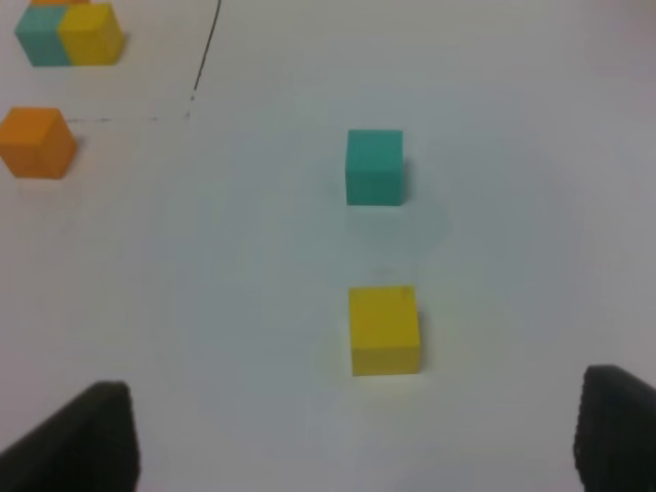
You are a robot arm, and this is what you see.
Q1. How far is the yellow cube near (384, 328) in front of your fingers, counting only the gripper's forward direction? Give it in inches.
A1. 8

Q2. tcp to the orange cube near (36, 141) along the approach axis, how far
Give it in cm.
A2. 35

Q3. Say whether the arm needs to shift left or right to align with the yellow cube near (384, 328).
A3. right

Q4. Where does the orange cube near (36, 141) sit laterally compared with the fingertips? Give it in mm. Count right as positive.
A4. -215

